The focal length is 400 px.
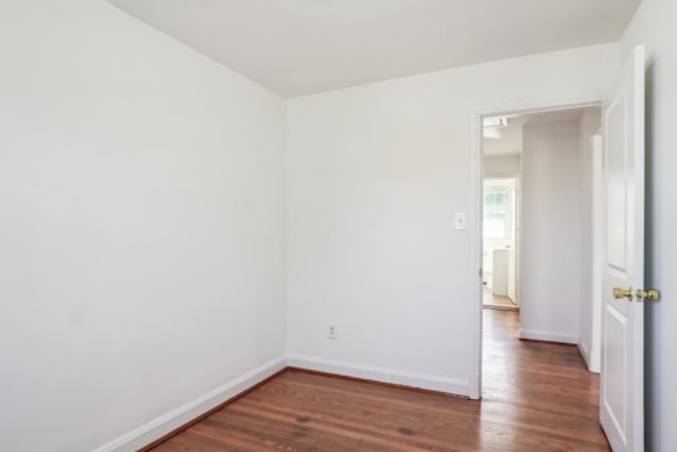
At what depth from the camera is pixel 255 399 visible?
9.57 feet

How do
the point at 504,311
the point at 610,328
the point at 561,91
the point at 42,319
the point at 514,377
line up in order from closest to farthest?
the point at 42,319 < the point at 610,328 < the point at 561,91 < the point at 514,377 < the point at 504,311

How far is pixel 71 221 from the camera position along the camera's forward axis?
1.91m

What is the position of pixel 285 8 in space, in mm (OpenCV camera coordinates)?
(-284, -1170, 2160)

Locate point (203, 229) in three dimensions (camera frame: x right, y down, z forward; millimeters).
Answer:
(-902, 24, 2691)

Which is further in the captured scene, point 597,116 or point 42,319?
point 597,116

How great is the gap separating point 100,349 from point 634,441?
2.55 metres

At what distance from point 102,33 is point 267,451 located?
7.84 ft

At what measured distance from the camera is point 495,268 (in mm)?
7048

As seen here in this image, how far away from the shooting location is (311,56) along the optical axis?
274cm

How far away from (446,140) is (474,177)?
1.17 ft

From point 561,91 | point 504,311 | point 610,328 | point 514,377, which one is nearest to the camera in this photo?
point 610,328

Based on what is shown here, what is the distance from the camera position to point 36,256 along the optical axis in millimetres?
1772

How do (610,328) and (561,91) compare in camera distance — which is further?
(561,91)

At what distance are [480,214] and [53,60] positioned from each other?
2.63 metres

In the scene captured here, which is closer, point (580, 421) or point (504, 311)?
point (580, 421)

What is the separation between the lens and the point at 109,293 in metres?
2.08

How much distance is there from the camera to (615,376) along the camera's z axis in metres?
2.07

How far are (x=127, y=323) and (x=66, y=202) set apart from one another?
71 centimetres

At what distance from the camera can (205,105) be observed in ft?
8.89

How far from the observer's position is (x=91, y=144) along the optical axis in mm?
2005

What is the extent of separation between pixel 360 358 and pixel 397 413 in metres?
0.68

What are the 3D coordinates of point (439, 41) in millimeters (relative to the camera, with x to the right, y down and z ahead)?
(636, -1159, 2500)
